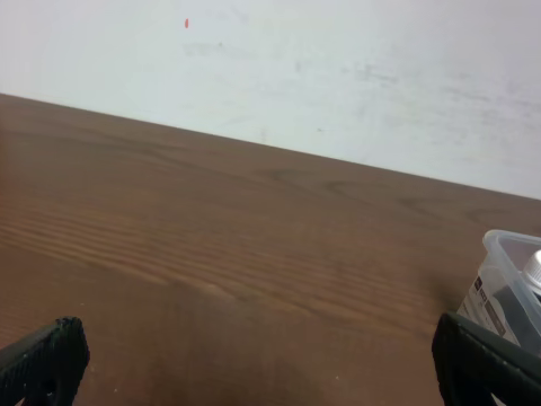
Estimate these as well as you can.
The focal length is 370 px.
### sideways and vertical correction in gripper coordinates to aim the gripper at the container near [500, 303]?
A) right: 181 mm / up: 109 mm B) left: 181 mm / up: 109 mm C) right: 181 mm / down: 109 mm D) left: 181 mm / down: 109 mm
C

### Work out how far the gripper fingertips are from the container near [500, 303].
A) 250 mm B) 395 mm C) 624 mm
A

